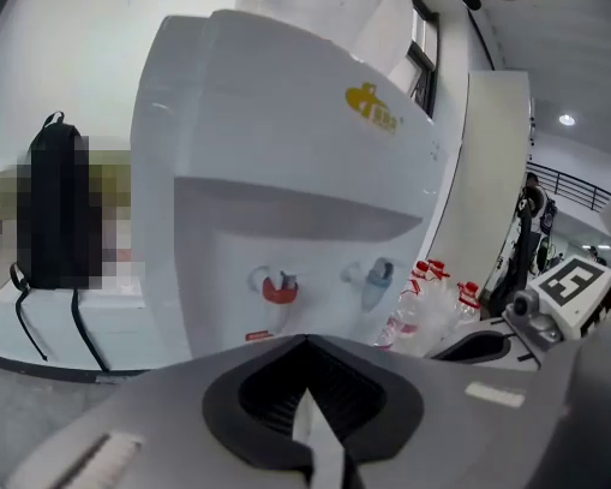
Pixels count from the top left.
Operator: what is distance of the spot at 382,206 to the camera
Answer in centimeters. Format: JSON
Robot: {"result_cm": 16}
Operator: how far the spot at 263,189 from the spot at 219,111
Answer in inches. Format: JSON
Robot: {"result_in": 2}
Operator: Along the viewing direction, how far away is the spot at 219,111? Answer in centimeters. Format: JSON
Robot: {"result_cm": 8}
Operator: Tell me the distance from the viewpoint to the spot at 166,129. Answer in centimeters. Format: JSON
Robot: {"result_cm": 7}
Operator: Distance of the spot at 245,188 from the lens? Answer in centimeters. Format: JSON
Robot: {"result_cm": 10}
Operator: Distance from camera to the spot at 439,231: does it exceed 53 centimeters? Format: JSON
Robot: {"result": true}
